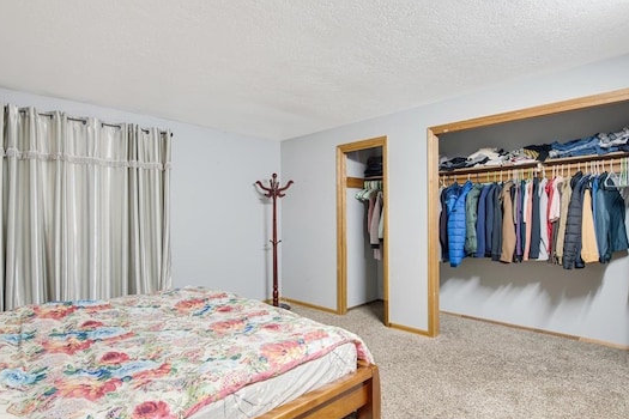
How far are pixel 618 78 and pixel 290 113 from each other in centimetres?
263

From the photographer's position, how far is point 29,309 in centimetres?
233

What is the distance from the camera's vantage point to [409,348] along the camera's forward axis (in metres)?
3.21

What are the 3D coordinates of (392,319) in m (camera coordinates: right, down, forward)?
(0.82, 1.18, 3.86)

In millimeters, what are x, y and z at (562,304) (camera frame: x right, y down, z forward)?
(2435, 944, 3656)

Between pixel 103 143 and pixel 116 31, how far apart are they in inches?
64.1

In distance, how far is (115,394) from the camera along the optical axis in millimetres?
1305

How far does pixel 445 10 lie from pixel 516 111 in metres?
1.52

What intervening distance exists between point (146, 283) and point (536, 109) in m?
3.85

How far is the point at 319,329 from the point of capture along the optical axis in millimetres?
2033

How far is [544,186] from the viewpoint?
3376 millimetres

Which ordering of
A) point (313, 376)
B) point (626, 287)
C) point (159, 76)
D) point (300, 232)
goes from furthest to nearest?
point (300, 232)
point (626, 287)
point (159, 76)
point (313, 376)

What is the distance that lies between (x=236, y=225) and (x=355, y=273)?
65.3 inches

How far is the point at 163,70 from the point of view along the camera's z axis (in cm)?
261

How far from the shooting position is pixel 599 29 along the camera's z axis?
7.40 ft

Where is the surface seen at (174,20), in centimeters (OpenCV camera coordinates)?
(-79, -105, 196)

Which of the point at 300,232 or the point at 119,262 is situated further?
the point at 300,232

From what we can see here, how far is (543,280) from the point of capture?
3787 millimetres

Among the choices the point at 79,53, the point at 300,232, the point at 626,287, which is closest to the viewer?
the point at 79,53

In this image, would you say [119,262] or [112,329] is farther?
[119,262]

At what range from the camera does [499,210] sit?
3574mm

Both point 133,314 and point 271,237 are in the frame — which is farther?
point 271,237

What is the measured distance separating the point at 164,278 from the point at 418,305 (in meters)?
2.63
